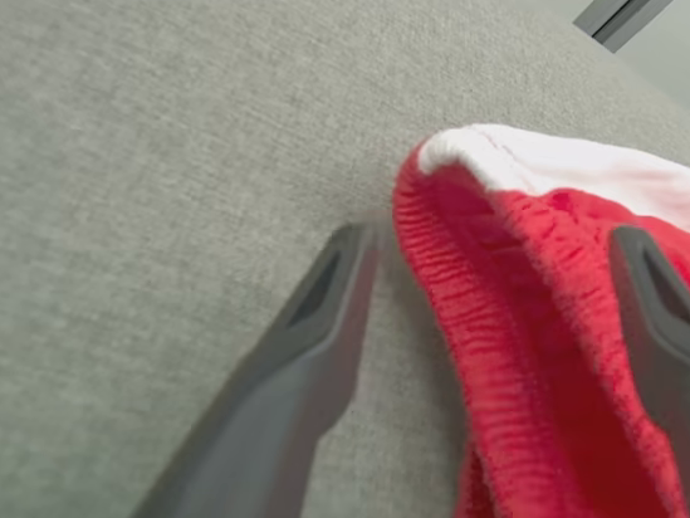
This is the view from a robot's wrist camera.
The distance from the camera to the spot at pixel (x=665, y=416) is 2.9 inches.
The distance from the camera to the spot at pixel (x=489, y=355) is 5.0 inches.
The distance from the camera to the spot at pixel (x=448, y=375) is 5.7 inches.
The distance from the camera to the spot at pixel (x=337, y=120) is 6.7 inches.
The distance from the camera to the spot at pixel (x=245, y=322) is 5.2 inches.
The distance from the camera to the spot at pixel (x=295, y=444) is 3.0 inches.
